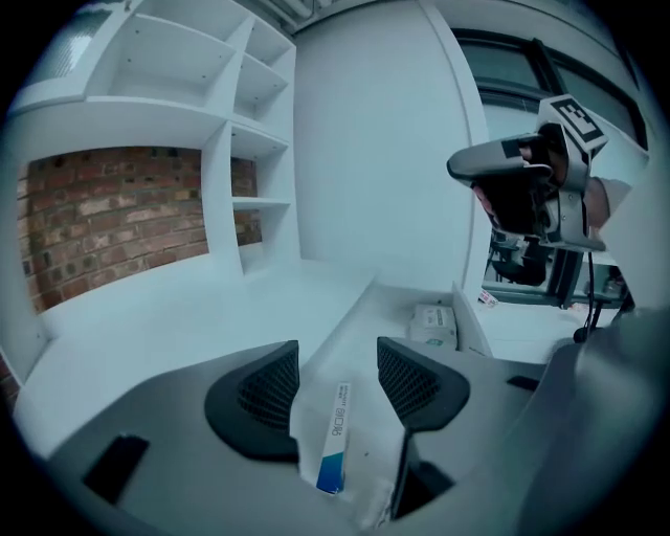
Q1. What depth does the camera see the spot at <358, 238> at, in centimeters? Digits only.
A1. 89.7

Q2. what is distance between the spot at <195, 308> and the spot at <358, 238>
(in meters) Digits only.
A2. 0.805

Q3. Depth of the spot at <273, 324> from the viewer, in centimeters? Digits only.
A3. 26.9

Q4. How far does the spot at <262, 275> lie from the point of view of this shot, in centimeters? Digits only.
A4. 50.2

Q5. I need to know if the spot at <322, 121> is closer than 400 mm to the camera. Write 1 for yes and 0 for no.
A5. 0

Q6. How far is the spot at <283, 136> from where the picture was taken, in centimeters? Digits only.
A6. 51.0

